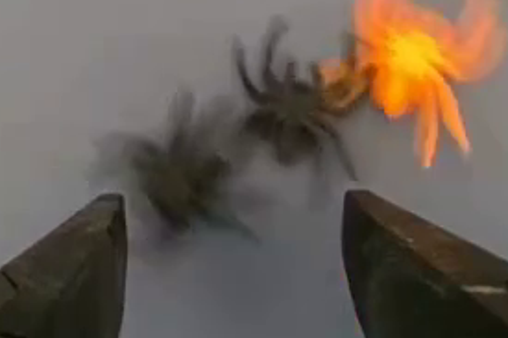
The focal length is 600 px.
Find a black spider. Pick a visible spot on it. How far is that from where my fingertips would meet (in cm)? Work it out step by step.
Where the fingertips would meet: at (232, 228), depth ~ 10.9 cm
Black spider: at (290, 119), depth ~ 11.8 cm
Forward = object depth - fingertip depth = 11.8 - 10.9 = 0.9 cm
Right of the fingertips ~ 1.2 cm
Down from the fingertips ~ -2.0 cm
Distance = sqrt(forward**2 + right**2 + down**2) = sqrt(0.9**2 + 1.2**2 + (-2.0)**2) = 2.5 cm
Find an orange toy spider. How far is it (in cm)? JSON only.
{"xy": [418, 52], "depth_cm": 11.5}
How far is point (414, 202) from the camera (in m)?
0.11
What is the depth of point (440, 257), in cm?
7.7
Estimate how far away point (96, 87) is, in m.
0.12
